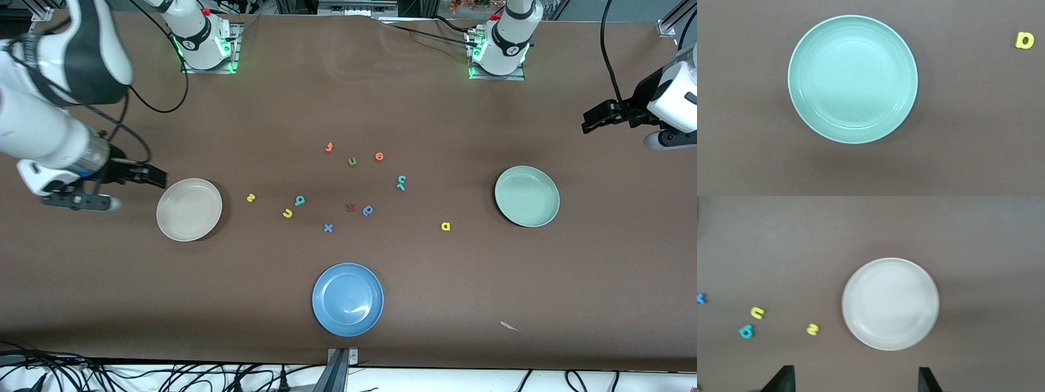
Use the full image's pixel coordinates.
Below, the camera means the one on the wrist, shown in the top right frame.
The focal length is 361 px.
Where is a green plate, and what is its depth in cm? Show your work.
Position in the image: (852, 78)
Endpoints: (787, 80), (918, 80)
Span in the image = 918 - 787 = 131 px
Actual span ≈ 19.9 cm
Depth = focal length · actual span / span in the image = 361 · 19.9 / 131 = 54.8 cm
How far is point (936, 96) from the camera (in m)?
0.57
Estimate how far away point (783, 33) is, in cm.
55.7
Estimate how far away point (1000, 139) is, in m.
0.59
